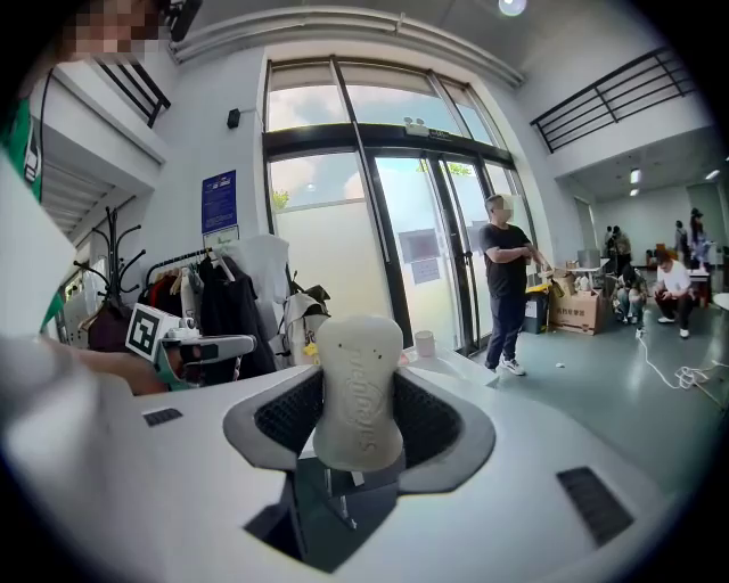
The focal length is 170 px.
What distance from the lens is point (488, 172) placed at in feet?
5.753

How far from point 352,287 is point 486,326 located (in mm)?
1749

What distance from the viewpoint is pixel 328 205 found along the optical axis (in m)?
1.505

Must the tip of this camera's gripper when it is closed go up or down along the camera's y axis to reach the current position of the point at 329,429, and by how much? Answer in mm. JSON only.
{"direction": "down", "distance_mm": 32}

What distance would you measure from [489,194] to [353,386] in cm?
269.1

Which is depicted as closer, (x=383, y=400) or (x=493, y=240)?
(x=383, y=400)

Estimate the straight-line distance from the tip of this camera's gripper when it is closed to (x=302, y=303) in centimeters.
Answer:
91.3

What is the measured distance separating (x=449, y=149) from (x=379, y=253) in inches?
64.92

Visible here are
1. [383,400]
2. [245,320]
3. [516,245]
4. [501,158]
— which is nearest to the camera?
[383,400]

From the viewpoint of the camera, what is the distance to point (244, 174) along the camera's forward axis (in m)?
1.016

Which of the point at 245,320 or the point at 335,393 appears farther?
the point at 245,320

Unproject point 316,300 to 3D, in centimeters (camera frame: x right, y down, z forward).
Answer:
(-28.4, 9.5, 106.2)

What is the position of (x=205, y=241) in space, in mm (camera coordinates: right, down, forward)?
(-1122, -310, 974)

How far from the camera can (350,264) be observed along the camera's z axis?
1.543 meters

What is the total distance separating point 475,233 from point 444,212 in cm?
50.3

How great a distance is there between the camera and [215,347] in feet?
0.601

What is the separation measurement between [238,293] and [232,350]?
2.508ft

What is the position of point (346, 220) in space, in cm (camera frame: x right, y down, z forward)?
(-13.3, -59.9, 153.7)

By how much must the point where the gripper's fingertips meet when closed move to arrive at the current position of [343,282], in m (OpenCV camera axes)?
(-0.152, -0.071, 1.425)

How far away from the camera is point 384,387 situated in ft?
0.277

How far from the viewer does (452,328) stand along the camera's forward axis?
1781mm

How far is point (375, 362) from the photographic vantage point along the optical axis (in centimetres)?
8.5

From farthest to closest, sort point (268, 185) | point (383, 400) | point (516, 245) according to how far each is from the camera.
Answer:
1. point (268, 185)
2. point (516, 245)
3. point (383, 400)

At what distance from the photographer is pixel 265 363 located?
78.1 centimetres

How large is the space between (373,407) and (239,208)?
55.94 inches

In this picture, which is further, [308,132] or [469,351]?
[469,351]

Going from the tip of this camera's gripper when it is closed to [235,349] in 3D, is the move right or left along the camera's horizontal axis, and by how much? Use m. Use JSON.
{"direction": "left", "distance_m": 0.167}
